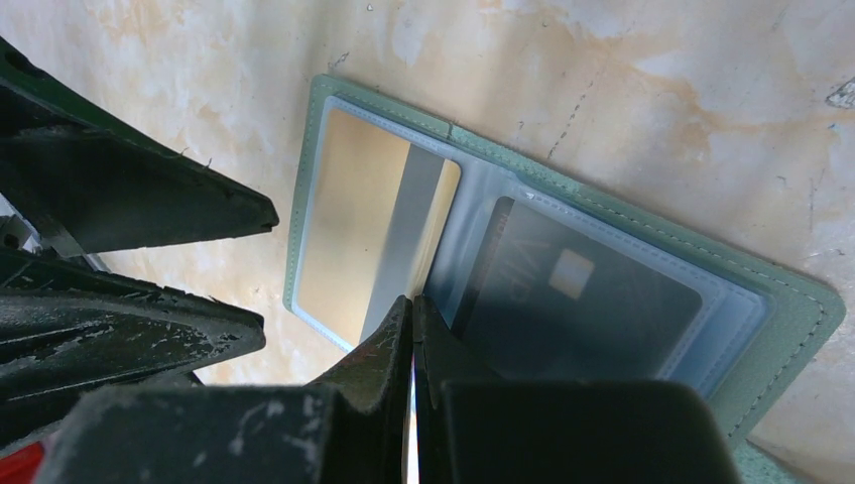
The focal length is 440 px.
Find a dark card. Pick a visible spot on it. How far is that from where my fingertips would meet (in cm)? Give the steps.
Where the fingertips would meet: pixel (416, 305), depth ≈ 14.9 cm
Dark card: pixel (571, 313), depth ≈ 11.8 cm
Ahead = object depth − fingertip depth = 11.8 − 14.9 = -3.1 cm
Right of the fingertips ≈ 4.3 cm
Down from the fingertips ≈ -0.2 cm
Distance = √(ahead² + right² + down²) = √((-3.1)² + 4.3² + (-0.2)²) = 5.3 cm
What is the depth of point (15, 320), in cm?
9.5
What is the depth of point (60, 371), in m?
0.109
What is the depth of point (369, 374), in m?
0.082
